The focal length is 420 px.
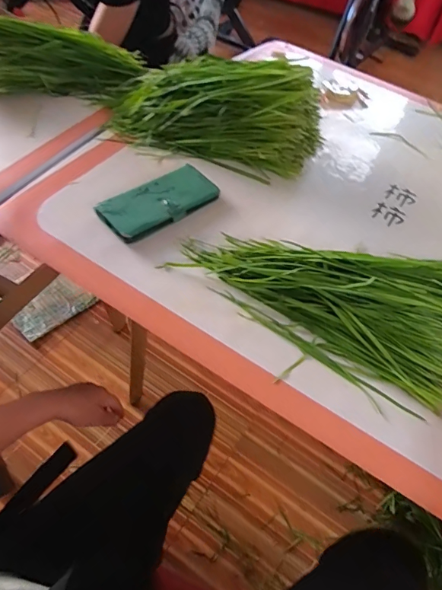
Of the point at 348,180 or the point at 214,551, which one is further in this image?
the point at 214,551

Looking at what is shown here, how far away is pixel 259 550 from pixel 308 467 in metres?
0.238

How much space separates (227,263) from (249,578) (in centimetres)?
78.6

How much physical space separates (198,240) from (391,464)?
0.347 m

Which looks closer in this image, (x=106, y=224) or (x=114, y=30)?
(x=106, y=224)

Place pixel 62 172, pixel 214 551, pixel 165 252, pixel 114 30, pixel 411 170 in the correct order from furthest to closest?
1. pixel 114 30
2. pixel 214 551
3. pixel 411 170
4. pixel 62 172
5. pixel 165 252

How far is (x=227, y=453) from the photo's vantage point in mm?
1098

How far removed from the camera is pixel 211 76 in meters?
0.641

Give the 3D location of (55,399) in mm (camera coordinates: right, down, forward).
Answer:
(-211, 134, 543)

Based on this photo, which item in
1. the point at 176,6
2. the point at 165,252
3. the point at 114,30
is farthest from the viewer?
the point at 176,6

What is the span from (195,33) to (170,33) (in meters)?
0.150

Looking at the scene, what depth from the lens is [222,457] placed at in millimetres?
1091

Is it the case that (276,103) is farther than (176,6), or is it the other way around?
(176,6)

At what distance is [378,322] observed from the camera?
0.471 m

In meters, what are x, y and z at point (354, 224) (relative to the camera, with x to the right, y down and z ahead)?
(0.196, -0.103, 0.617)

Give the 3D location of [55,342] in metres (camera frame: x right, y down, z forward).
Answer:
(-0.486, 0.140, 1.255)

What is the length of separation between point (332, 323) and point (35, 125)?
55.4 cm

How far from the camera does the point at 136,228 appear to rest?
0.544 meters

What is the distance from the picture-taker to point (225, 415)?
45.04 inches

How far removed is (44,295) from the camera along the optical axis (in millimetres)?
1326

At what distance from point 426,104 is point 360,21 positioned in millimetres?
1661

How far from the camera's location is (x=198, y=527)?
979 millimetres

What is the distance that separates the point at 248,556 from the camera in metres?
0.961
